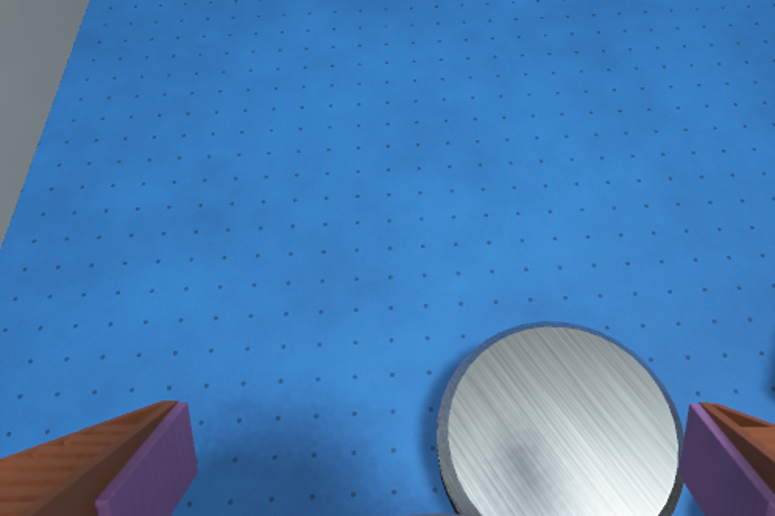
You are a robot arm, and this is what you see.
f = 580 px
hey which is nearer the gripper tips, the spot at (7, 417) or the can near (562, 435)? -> can near (562, 435)
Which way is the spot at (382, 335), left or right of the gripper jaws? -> left
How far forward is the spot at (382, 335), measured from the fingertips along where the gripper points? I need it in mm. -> 140
